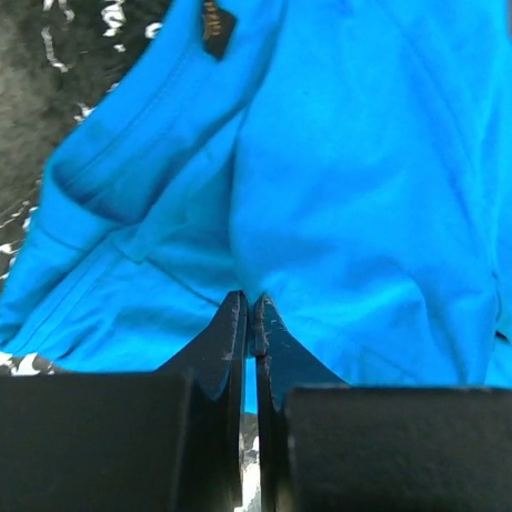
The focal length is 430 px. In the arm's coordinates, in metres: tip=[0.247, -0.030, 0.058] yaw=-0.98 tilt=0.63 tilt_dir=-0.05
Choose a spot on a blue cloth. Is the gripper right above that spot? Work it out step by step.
Blue cloth: pixel (369, 170)
Where the gripper would land: (219, 266)
Error right in the picture ≈ 0.073 m
Error up in the picture ≈ 0.035 m
Picture right, in the arm's axes = (cos(yaw), sin(yaw)) = (cos(-0.98), sin(-0.98)) = (0.557, -0.830)
Picture up, in the arm's axes = (-sin(yaw), cos(yaw)) = (0.830, 0.557)
Move = error right × picture right + error up × picture up = 0.073 × (0.557, -0.830) + 0.035 × (0.830, 0.557) = (0.070, -0.041) m
Target = tip + move = (0.247, -0.030) + (0.070, -0.041) = (0.317, -0.071) m
Length of the move = √(0.070² + (-0.041)²) = 0.081 m
Lined up (within 0.02 m)? 0.081 ≥ 0.02, so no
